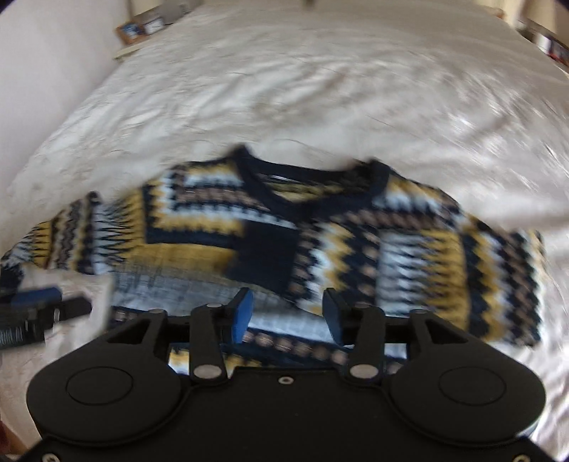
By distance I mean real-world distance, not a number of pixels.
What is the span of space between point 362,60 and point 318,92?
0.601 ft

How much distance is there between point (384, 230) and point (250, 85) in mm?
384

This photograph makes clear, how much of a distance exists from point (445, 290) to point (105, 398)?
256mm

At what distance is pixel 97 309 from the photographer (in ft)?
0.84

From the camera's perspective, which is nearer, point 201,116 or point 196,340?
point 196,340

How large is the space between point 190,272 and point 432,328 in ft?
0.78

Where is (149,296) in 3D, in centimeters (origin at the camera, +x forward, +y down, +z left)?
(25.5, 7.0, 15.0)

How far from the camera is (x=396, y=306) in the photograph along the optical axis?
21.6 centimetres

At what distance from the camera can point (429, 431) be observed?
0.03 metres

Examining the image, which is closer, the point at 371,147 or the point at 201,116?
the point at 371,147

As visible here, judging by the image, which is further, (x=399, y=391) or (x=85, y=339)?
(x=85, y=339)

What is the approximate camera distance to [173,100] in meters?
0.46

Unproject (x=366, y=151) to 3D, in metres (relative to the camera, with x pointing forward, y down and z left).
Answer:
(0.322, -0.105, -0.102)

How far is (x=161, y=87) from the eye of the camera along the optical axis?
1.678 ft

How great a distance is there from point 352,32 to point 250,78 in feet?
1.24

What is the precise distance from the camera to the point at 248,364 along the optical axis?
0.21 m

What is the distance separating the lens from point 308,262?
0.25 meters

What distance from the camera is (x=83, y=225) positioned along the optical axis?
30.8cm

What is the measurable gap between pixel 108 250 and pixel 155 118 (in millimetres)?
290

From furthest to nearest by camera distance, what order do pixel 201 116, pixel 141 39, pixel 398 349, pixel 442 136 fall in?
1. pixel 141 39
2. pixel 201 116
3. pixel 442 136
4. pixel 398 349

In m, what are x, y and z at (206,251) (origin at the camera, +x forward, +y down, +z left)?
(0.273, 0.020, 0.087)

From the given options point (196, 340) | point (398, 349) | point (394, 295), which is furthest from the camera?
point (394, 295)

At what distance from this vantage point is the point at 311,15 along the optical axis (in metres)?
0.69
